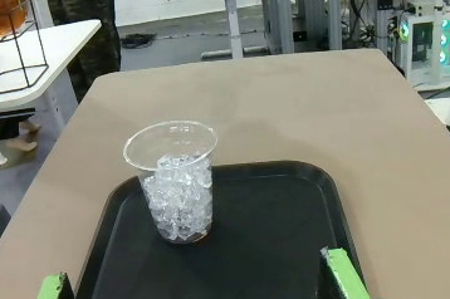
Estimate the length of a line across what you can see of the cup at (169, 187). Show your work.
Actual size ≈ 12.5 cm
Edge pixels: (169, 121), (169, 240)
Apparent size = 240 - 121 = 119 px
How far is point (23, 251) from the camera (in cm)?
49.0
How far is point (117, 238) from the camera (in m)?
0.491
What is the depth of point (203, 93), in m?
0.782
